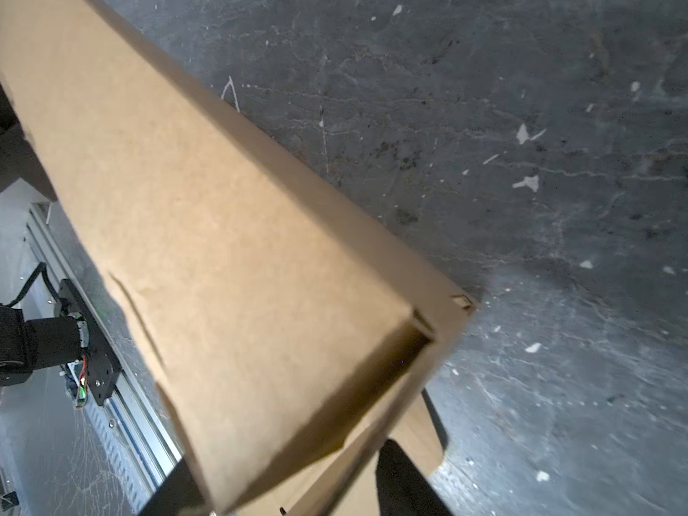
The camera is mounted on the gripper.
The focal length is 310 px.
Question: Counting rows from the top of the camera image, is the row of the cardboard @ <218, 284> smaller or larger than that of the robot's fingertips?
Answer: smaller

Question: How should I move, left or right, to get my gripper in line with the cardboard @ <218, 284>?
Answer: left

